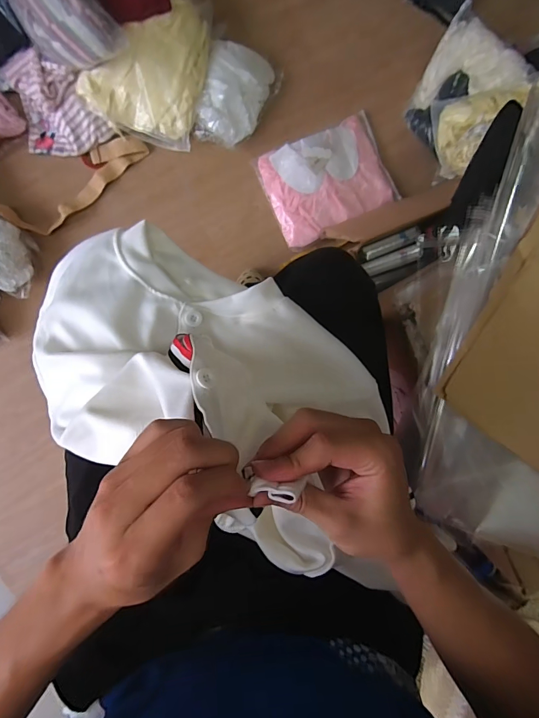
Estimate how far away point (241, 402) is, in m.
0.283
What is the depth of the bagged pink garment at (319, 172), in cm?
95.8
